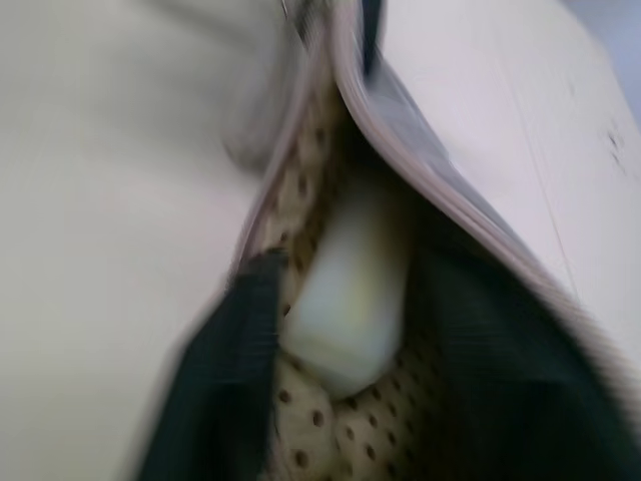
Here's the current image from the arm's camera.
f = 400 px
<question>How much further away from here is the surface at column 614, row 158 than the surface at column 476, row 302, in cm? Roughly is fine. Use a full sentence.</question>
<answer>Seen from the camera, the surface at column 614, row 158 lies further off than the surface at column 476, row 302 by about 40 centimetres.</answer>
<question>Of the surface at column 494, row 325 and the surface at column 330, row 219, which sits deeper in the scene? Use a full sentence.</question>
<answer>Of the surface at column 494, row 325 and the surface at column 330, row 219, the more distant from the viewpoint is the surface at column 330, row 219.</answer>
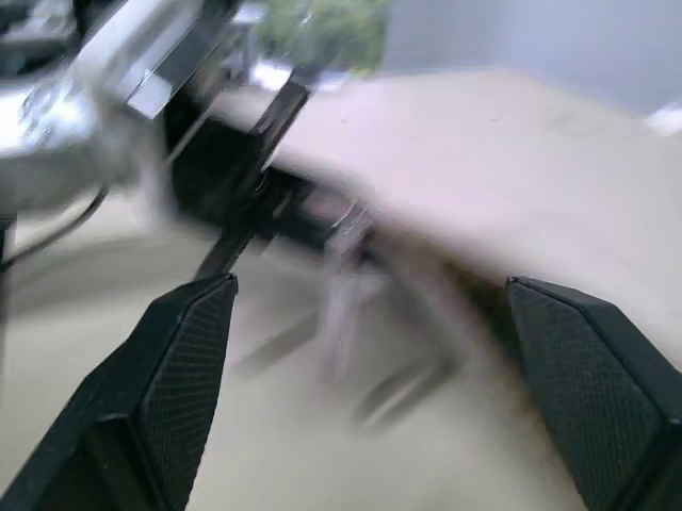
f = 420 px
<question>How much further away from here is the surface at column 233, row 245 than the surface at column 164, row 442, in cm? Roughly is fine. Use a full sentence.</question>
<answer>Seen from the camera, the surface at column 233, row 245 lies further off than the surface at column 164, row 442 by about 12 centimetres.</answer>
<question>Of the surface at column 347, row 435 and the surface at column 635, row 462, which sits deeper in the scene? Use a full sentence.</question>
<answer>Of the surface at column 347, row 435 and the surface at column 635, row 462, the more distant from the viewpoint is the surface at column 347, row 435.</answer>
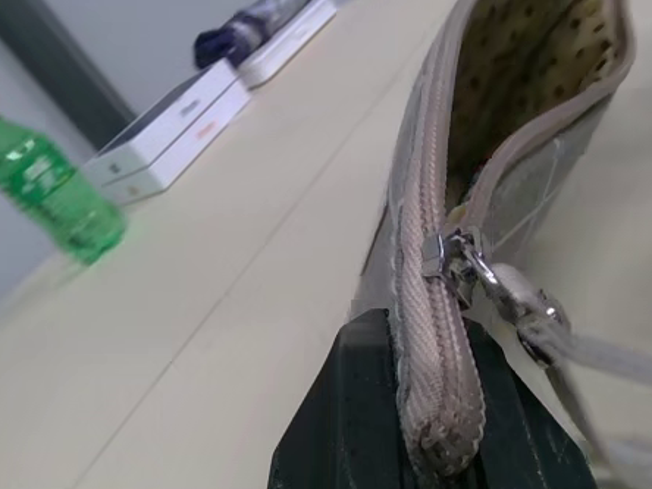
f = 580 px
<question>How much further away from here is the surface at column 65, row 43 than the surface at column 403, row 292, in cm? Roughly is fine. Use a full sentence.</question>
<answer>Seen from the camera, the surface at column 65, row 43 lies further off than the surface at column 403, row 292 by about 79 centimetres.</answer>
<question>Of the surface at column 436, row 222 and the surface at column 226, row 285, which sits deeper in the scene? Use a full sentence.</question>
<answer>Of the surface at column 436, row 222 and the surface at column 226, row 285, the more distant from the viewpoint is the surface at column 226, row 285.</answer>
